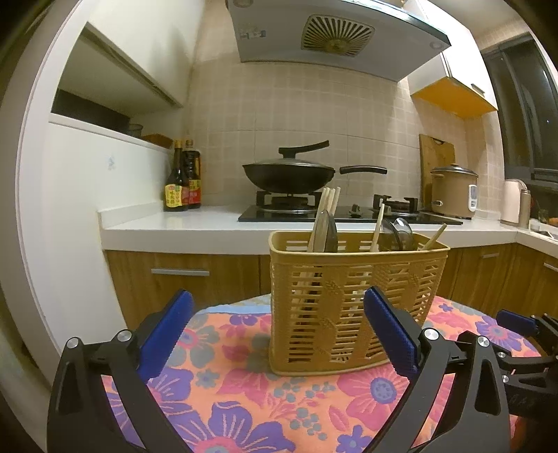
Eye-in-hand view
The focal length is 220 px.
What's the distance from my viewpoint to the white kitchen counter @ column 181, row 227? Answer in a sentence.
It's roughly 434 mm from the lens.

Please report the distance between the lens and pixel column 306, row 316. Tell me briefly.
About 178 mm.

Of the two, the tan plastic utensil basket @ column 352, row 300 and the black wok @ column 289, row 174, which one is farther back? Answer in a sentence.
The black wok is more distant.

From where this photo was taken, how far away is pixel column 145, row 108? Tell me briefly.
Maybe 776 mm.

How far back from the lens is the floral cloth @ column 243, row 389? Answer in a sentence.
I'd say 172 mm.

ok so pixel column 120, row 292 and the rice cooker @ column 454, row 191, which one is further away from the camera in this shot
Answer in a sentence.
The rice cooker @ column 454, row 191 is farther.

